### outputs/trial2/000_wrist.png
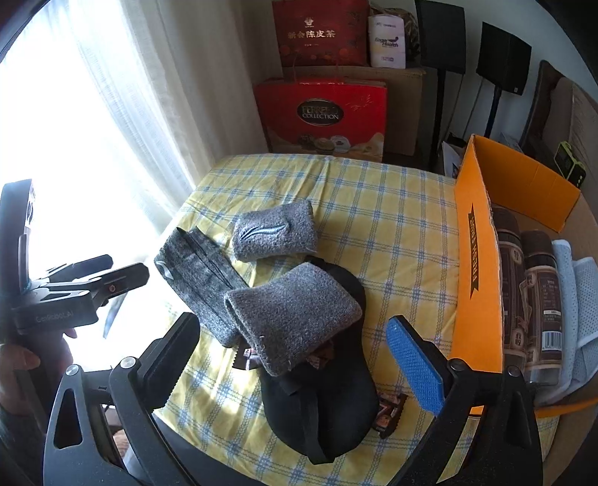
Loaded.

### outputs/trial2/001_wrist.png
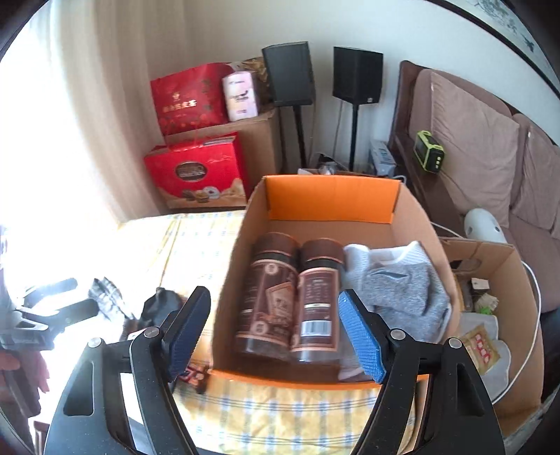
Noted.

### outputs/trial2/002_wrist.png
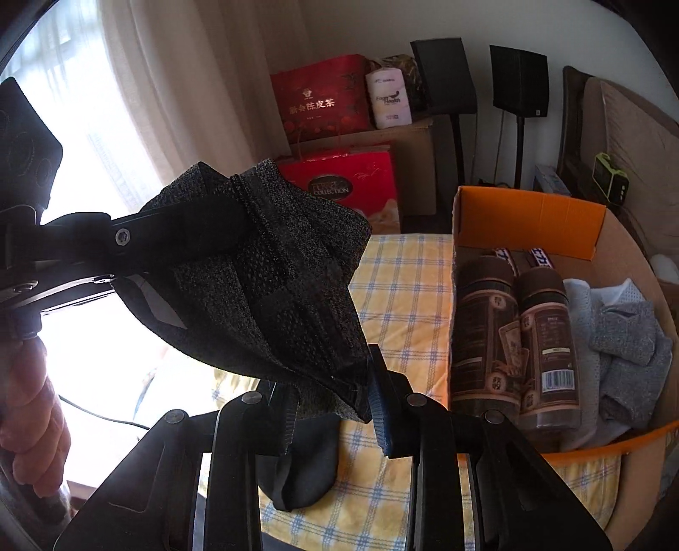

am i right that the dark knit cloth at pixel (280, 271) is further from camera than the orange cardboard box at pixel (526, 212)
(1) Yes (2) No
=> (2)
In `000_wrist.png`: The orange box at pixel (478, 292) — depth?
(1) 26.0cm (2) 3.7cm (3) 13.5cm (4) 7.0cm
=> (3)
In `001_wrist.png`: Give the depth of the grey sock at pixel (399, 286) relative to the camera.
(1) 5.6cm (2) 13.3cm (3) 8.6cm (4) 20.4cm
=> (4)
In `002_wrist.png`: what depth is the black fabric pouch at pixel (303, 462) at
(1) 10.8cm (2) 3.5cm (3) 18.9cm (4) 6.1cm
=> (3)
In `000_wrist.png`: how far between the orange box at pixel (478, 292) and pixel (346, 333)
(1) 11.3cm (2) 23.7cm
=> (1)
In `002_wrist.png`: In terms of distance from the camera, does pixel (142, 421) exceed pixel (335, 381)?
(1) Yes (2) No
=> (1)
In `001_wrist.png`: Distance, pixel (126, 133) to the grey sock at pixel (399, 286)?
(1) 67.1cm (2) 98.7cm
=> (1)
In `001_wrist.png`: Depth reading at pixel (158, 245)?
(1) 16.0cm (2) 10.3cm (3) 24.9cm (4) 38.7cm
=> (4)
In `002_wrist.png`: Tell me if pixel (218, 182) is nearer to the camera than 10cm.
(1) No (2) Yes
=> (2)
